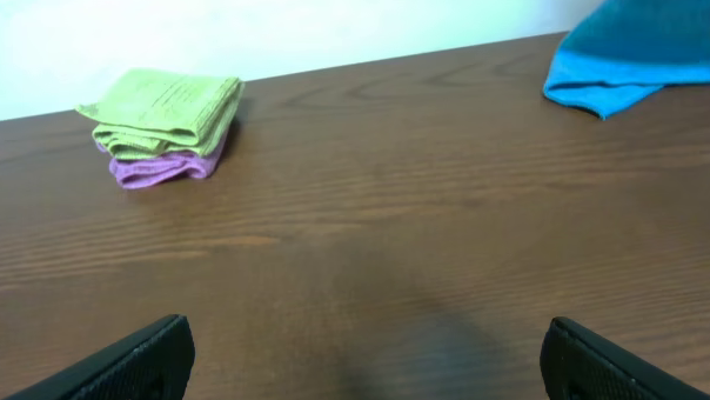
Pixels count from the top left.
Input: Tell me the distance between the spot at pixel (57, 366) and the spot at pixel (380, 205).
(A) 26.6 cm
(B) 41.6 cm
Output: (A)
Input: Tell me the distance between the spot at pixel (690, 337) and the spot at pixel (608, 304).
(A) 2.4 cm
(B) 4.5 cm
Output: (B)
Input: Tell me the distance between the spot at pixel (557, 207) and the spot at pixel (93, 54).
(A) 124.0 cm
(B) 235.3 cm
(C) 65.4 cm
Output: (C)
